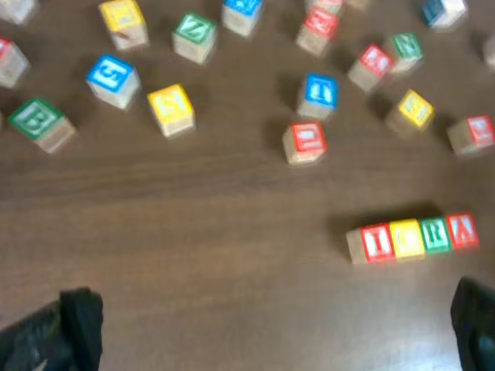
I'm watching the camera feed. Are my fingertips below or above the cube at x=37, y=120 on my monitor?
below
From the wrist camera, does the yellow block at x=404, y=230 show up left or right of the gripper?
right
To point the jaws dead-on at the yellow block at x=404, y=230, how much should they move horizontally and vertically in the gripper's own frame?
right by 0.128 meters, down by 0.101 meters
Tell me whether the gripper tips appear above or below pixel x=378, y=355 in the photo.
above
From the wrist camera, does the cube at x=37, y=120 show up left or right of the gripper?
left
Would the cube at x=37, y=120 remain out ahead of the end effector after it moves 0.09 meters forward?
yes
